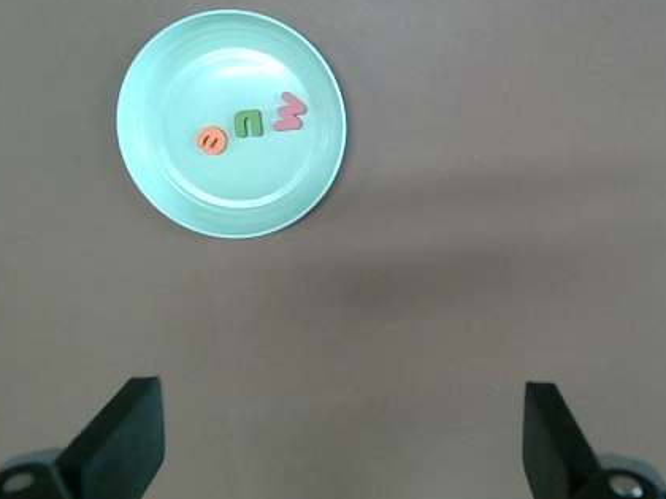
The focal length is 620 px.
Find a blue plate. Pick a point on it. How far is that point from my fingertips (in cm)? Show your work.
Where the fingertips would meet: pixel (348, 393), depth ≈ 16.4 cm
Blue plate: pixel (232, 116), depth ≈ 55.0 cm
Forward = object depth - fingertip depth = 55.0 - 16.4 = 38.6 cm
Right of the fingertips ≈ -13.0 cm
Down from the fingertips ≈ -10.8 cm
Distance = √(forward² + right² + down²) = √(38.6² + (-13.0)² + (-10.8)²) = 42.1 cm
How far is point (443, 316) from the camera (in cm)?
58.1
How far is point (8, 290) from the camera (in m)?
0.58
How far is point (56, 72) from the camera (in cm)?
54.7
